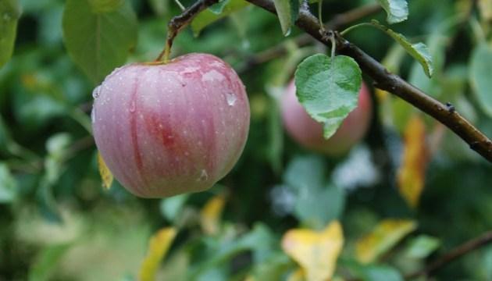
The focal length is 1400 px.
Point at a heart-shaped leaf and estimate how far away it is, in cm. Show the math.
Position in the image: (328, 88)
Opposite edges: (325, 55), (331, 135)
Size in the image = √((331 − 325)² + (135 − 55)²) = 80 px
Physical size ≈ 3.8 cm
Depth = focal length × physical size ÷ size in the image = 1400 × 3.8 ÷ 80 = 66.5 cm
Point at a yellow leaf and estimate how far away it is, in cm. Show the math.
Position in the image: (413, 161)
Opposite edges: (409, 205), (416, 115)
Size in the image = √((416 − 409)² + (205 − 115)²) = 90 px
Physical size ≈ 7.7 cm
Depth = focal length × physical size ÷ size in the image = 1400 × 7.7 ÷ 90 = 119.8 cm
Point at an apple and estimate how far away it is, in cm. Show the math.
Position in the image: (170, 124)
Opposite edges: (97, 143), (248, 104)
Size in the image = √((248 − 97)² + (143 − 104)²) = 156 px
Physical size ≈ 7.6 cm
Depth = focal length × physical size ÷ size in the image = 1400 × 7.6 ÷ 156 = 68.2 cm
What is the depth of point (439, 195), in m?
1.596
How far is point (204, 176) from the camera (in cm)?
68.9
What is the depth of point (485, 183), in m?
1.587
